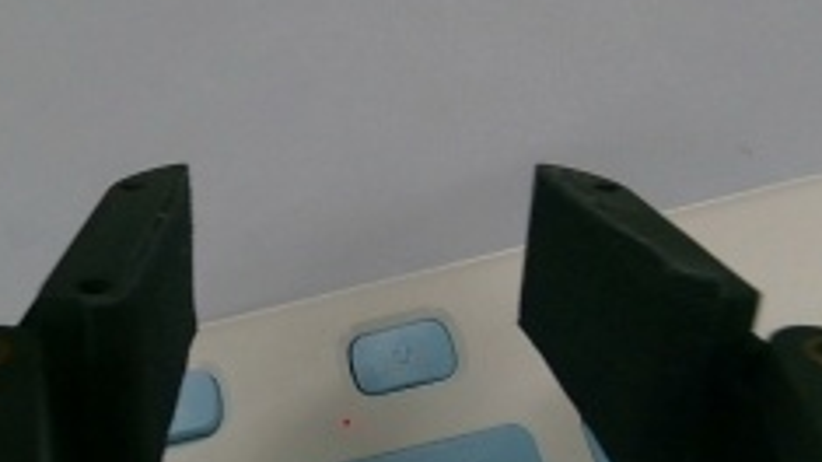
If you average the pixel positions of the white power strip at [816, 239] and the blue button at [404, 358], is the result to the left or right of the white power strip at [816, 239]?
left
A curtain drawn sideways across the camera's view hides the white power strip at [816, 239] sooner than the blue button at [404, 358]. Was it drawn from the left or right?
right
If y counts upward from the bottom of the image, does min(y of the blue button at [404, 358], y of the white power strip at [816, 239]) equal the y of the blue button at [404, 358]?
yes
